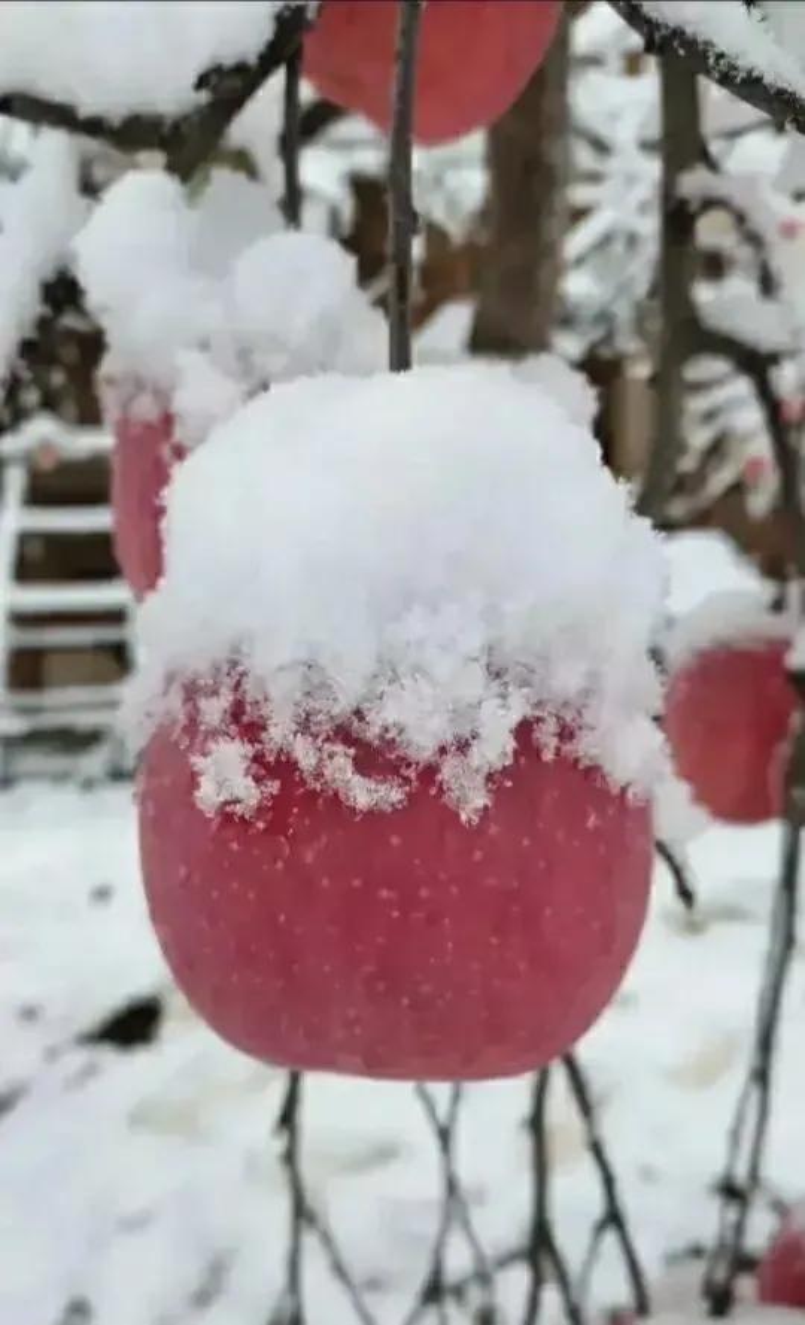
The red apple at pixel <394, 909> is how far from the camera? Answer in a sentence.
The photo places the red apple at pixel <394, 909> at a depth of 41.0 cm.
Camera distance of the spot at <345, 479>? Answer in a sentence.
The spot at <345, 479> appears at a camera distance of 39.5 cm.
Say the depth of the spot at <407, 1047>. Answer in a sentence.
The depth of the spot at <407, 1047> is 42.0 cm.
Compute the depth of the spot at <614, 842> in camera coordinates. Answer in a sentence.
The distance from the camera to the spot at <614, 842> is 42.7 cm.
